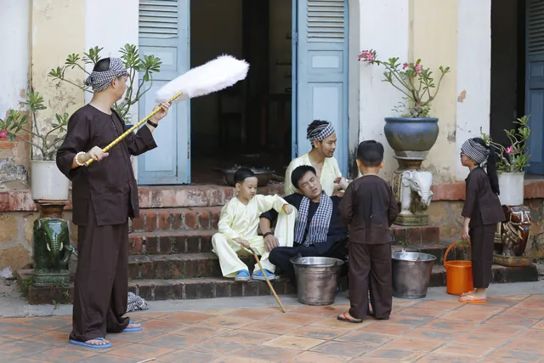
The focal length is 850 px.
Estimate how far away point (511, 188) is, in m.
8.66
